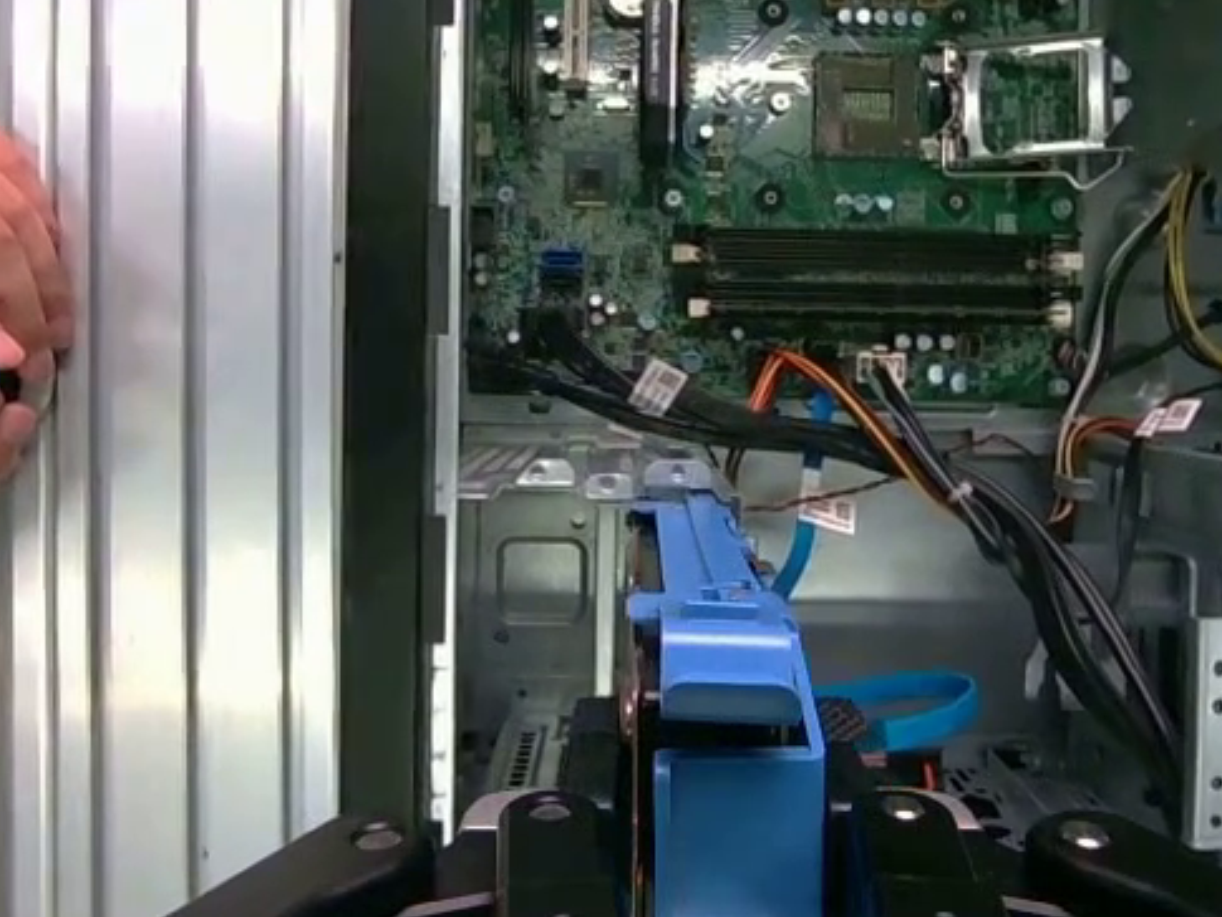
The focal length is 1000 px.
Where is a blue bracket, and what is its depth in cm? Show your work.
Pixel: (736, 802)
Opposite edges: (660, 729), (814, 716)
Size in pixels = sqrt((814 - 660)**2 + (729 - 716)**2) = 155 px
True size ~ 2.0 cm
Distance = focal length * true size / size in pixels = 1000 * 2.0 / 155 = 12.9 cm
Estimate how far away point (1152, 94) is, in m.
0.362
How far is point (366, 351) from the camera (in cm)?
24.0
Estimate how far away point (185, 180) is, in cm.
41.4
